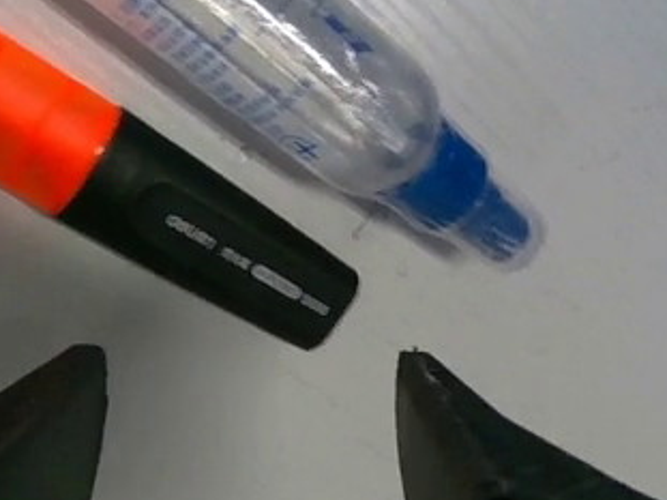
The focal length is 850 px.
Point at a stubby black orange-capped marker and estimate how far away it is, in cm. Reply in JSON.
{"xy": [7, 116], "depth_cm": 16.4}
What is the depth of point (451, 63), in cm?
20.5
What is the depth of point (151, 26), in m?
0.158
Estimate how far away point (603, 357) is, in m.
0.252
